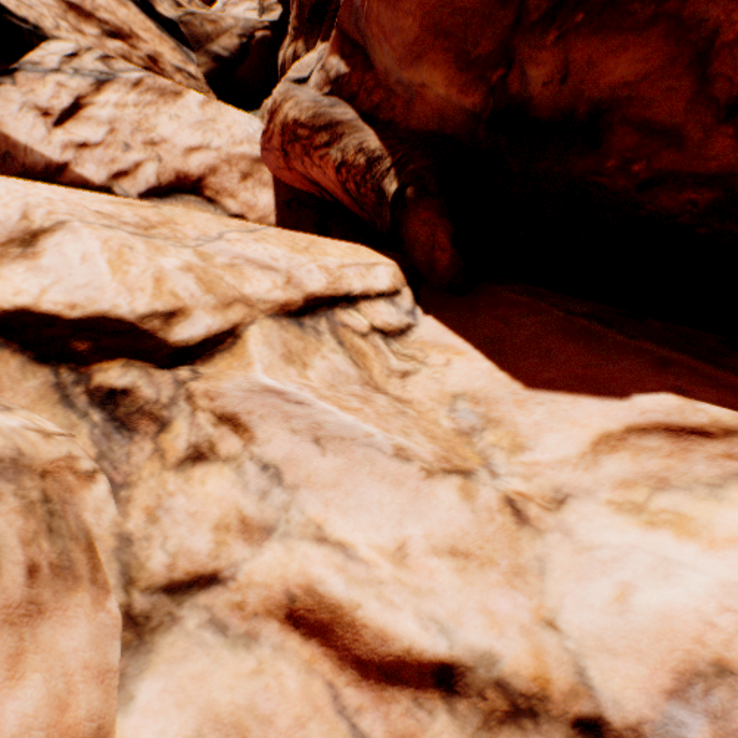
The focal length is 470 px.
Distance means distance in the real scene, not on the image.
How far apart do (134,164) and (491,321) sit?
32.4 ft

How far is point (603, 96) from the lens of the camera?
5.95 meters

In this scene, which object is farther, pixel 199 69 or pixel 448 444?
pixel 199 69

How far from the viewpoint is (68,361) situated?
6.26 metres

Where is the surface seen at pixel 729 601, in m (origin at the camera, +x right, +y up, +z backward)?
(2.60, -1.68, -3.29)

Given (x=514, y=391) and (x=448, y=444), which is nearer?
(x=448, y=444)

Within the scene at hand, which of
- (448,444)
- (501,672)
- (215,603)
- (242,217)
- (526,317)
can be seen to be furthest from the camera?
(242,217)

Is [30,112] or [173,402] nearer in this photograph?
[173,402]

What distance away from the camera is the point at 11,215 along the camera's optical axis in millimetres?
7489

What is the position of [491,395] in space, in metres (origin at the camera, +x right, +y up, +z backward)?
(1.55, -0.35, -5.92)

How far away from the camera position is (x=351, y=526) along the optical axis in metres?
4.66

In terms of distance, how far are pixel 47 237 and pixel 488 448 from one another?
7.14 meters

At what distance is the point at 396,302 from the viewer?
7946 mm

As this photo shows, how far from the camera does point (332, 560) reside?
449cm

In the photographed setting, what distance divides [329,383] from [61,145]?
33.7ft

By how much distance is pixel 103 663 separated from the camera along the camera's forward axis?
3933 millimetres

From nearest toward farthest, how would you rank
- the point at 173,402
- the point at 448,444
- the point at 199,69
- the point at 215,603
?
the point at 215,603, the point at 448,444, the point at 173,402, the point at 199,69

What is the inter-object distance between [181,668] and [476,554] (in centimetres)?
278

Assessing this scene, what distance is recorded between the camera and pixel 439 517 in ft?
14.9

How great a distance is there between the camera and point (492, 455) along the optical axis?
204 inches

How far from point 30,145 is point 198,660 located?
12.9m

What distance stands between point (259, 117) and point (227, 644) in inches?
733

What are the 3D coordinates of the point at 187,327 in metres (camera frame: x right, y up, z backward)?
(-2.55, 0.56, -6.72)
